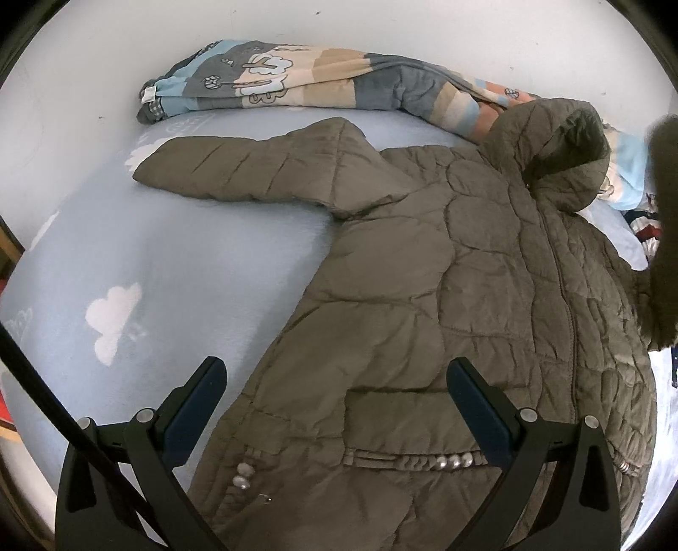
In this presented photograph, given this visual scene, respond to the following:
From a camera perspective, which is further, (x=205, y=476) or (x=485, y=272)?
(x=485, y=272)

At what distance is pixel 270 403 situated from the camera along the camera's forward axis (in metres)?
0.15

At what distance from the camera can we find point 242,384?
17.9cm

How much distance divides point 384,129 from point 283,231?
1.052 feet

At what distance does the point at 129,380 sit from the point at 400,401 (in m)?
0.23

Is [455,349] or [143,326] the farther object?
[143,326]

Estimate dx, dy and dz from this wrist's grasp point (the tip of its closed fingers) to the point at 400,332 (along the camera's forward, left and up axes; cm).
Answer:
(4.0, -4.2, 0.1)

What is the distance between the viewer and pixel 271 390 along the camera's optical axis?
151 mm

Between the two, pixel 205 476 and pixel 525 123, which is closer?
pixel 205 476

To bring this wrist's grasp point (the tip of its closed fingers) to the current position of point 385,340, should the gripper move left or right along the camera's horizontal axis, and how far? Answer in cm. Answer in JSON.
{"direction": "right", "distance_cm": 3.1}

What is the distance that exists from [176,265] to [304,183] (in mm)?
159

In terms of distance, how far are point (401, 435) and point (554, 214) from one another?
1.266ft

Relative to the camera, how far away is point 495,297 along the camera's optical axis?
0.19m

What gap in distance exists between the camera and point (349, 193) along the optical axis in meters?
0.24

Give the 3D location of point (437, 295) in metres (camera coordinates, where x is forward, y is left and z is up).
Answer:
(0.188, -0.075, -0.009)

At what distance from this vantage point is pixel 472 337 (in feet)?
0.55

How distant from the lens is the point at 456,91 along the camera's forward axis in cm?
38.7

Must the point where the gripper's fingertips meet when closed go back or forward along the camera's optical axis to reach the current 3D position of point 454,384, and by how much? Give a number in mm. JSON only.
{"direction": "back", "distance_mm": 36}

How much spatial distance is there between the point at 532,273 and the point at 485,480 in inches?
7.79

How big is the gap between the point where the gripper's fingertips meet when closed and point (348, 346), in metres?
0.04

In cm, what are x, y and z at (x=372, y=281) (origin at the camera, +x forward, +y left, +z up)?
(19.3, -2.6, 0.1)

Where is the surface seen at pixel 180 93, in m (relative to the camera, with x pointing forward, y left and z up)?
(0.424, 0.386, 0.466)

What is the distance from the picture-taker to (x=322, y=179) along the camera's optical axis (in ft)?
0.80

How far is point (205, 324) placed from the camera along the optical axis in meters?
0.20

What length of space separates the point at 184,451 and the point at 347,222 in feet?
0.72

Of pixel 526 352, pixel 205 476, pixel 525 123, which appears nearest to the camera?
pixel 205 476

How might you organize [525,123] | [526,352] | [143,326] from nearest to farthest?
[526,352]
[143,326]
[525,123]
